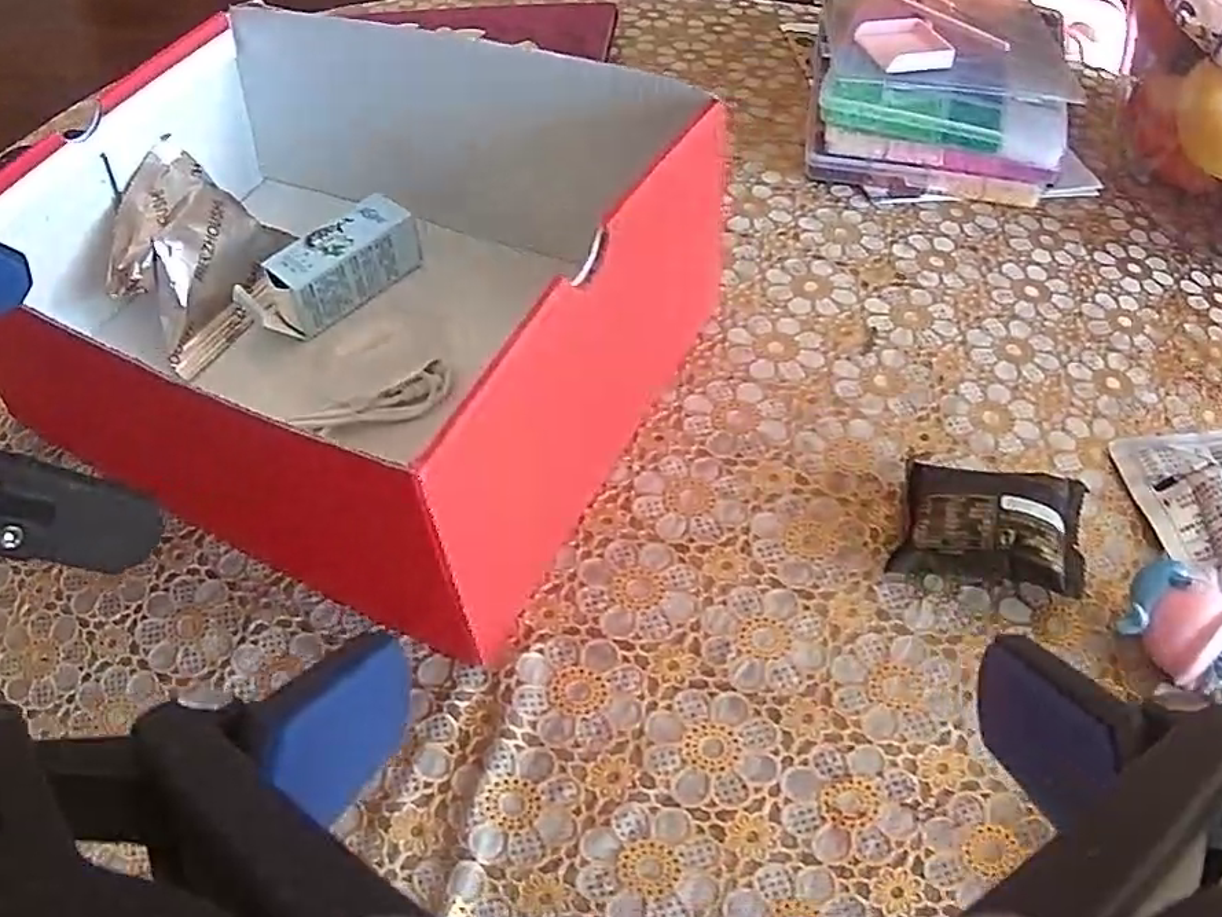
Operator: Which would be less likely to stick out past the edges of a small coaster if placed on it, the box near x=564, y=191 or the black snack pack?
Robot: the black snack pack
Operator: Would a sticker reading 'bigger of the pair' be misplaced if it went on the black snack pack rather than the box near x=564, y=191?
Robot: yes
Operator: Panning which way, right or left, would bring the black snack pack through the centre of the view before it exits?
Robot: right
